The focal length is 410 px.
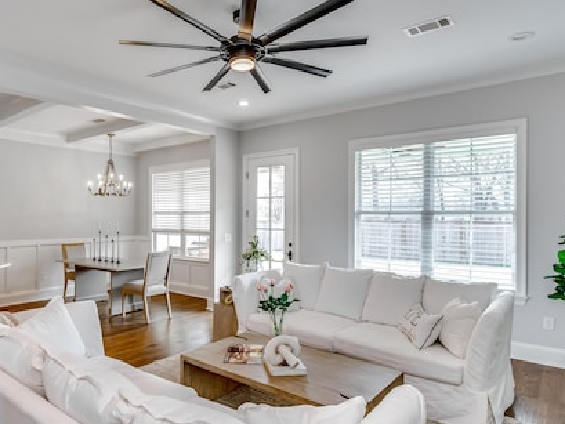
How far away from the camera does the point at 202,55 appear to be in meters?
3.60

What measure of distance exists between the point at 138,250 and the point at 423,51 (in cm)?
607

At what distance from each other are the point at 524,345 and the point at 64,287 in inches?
237

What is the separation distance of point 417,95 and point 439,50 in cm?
113

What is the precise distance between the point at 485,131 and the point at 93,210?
19.8ft

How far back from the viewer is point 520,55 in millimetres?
3971

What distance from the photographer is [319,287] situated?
4.11 metres

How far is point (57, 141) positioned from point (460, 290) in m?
6.22

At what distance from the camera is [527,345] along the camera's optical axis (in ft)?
14.0

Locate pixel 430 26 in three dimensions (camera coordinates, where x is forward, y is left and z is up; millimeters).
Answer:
(3311, -1065, 1374)

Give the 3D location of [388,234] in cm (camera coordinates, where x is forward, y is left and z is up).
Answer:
(506, -121, -27)

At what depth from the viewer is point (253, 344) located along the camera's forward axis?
2971 millimetres

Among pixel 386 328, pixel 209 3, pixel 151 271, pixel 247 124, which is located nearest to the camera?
pixel 209 3

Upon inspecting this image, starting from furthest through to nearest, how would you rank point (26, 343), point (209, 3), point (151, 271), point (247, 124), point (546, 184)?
point (247, 124), point (151, 271), point (546, 184), point (209, 3), point (26, 343)

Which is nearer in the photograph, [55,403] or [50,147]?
[55,403]

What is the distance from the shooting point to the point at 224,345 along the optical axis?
297 centimetres

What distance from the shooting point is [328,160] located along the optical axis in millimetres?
5465

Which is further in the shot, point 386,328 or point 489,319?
point 386,328

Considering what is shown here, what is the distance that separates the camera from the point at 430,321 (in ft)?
10.2

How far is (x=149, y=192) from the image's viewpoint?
7664mm

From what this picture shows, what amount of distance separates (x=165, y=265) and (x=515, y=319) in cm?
397

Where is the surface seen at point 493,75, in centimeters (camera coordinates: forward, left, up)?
(441, -201, 132)

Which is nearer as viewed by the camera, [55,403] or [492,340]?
[55,403]
